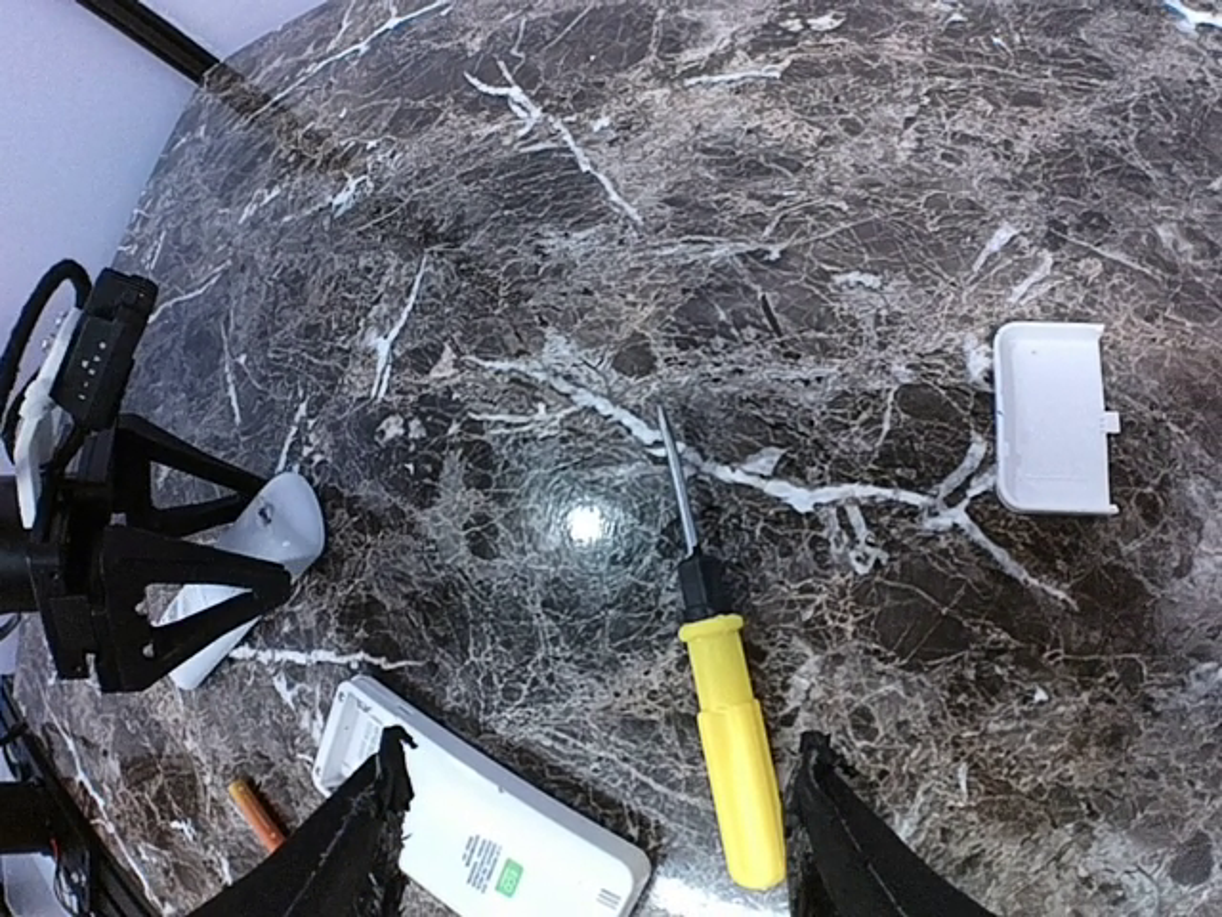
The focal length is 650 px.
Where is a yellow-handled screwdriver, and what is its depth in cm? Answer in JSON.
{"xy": [732, 746], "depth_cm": 16.3}
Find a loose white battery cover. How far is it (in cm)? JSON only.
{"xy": [1054, 417], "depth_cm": 15.5}
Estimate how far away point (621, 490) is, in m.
0.21
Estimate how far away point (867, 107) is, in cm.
20.7
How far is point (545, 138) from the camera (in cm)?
27.2
